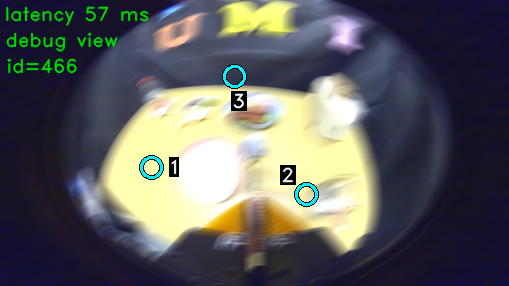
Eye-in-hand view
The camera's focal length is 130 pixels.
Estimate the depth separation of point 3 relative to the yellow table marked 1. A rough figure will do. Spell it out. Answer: Three hundred seven millimetres.
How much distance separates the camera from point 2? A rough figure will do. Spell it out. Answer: Three hundred ten millimetres.
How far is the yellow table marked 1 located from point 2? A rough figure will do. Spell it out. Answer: Five hundred fifteen millimetres.
